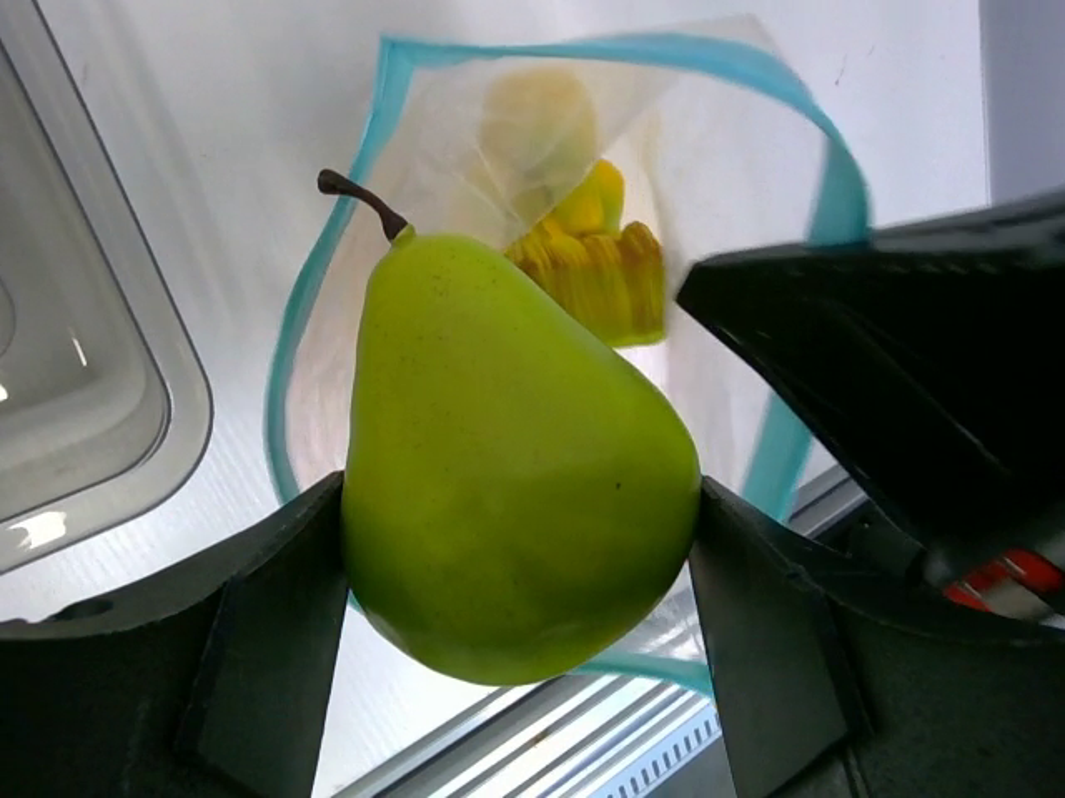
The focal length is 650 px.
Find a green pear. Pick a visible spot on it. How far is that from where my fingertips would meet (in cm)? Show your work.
Where the fingertips would meet: pixel (526, 489), depth ≈ 14.9 cm
Green pear: pixel (520, 506), depth ≈ 11.4 cm
Forward = object depth - fingertip depth = 11.4 - 14.9 = -3.5 cm
Right of the fingertips ≈ -0.1 cm
Down from the fingertips ≈ -0.1 cm
Total distance = sqrt(forward^2 + right^2 + down^2) = sqrt((-3.5)^2 + (-0.1)^2 + (-0.1)^2) = 3.5 cm
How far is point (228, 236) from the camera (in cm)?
30.4
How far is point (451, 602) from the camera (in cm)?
11.4
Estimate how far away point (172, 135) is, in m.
0.285
